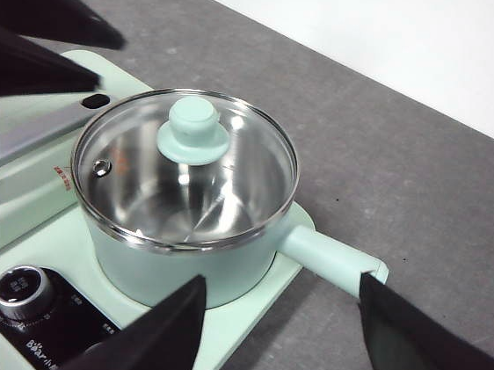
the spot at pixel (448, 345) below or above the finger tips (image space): below
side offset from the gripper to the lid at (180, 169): left 3 in
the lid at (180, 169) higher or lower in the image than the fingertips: higher
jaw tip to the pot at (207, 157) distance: 6 in
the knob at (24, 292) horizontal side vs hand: left
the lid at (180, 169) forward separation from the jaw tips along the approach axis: 6 in
